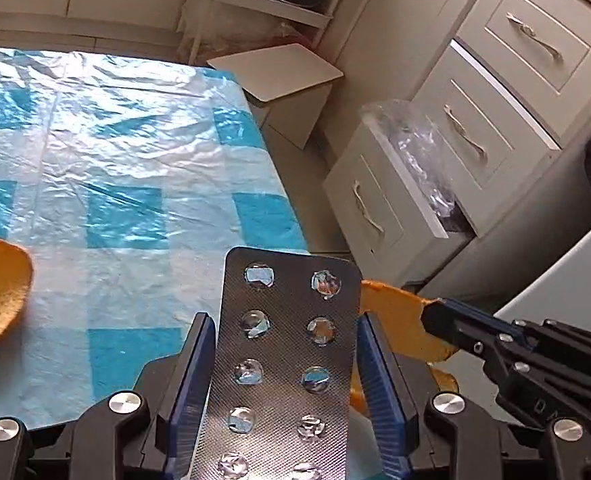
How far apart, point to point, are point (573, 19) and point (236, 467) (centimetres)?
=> 73 centimeters
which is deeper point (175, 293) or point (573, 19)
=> point (573, 19)
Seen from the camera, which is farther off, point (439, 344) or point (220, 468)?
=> point (439, 344)
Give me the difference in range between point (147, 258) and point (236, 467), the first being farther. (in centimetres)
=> 16 centimeters
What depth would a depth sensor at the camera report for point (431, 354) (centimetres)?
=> 21 centimeters
